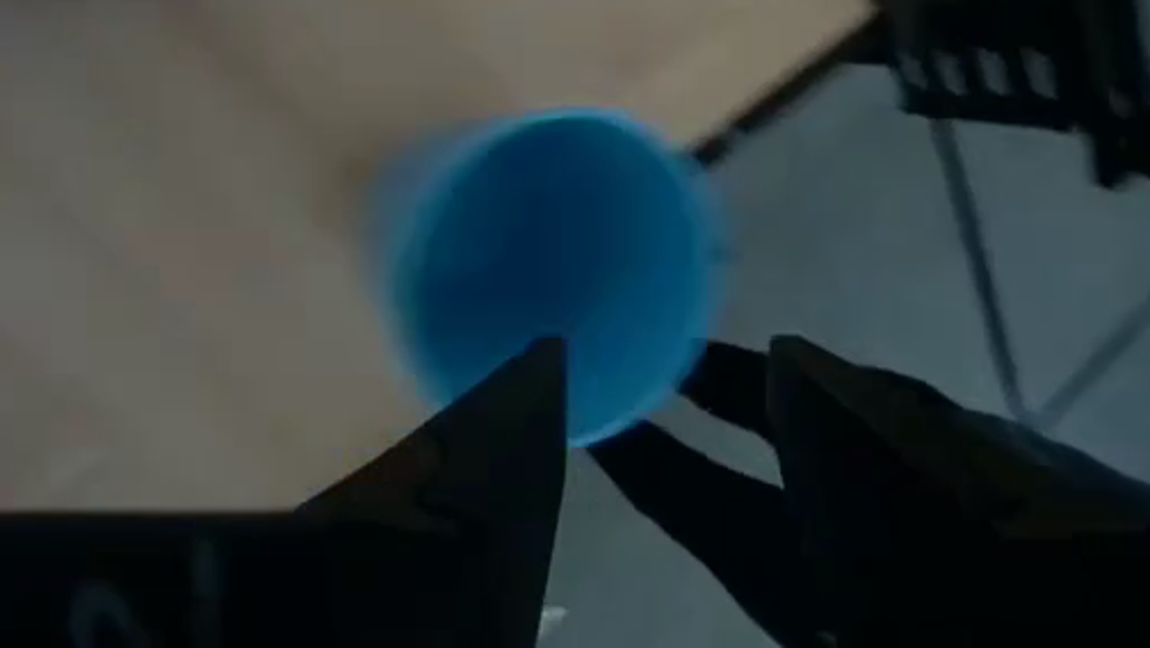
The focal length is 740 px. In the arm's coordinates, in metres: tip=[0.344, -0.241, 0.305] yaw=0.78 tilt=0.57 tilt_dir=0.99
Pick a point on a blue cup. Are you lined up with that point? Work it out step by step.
Blue cup: at (544, 213)
Going straight down, the gripper lands at: (369, 202)
Error right in the picture: about 0.028 m
Error up in the picture: about 0.006 m
Picture right, in the arm's axes = (cos(yaw), sin(yaw)) = (cos(0.78), sin(0.78)) = (0.711, 0.703)
Picture up, in the arm's axes = (-sin(yaw), cos(yaw)) = (-0.703, 0.711)
Move = error right * picture right + error up * picture up = 0.028 * (0.711, 0.703) + 0.006 * (-0.703, 0.711) = (0.016, 0.024) m
New position = tip + move = (0.344, -0.241) + (0.016, 0.024) = (0.360, -0.217) m
Distance to move = sqrt(0.016^2 + 0.024^2) = 0.029 m
Lined up (within 0.02 m)? 0.029 >= 0.02, so no
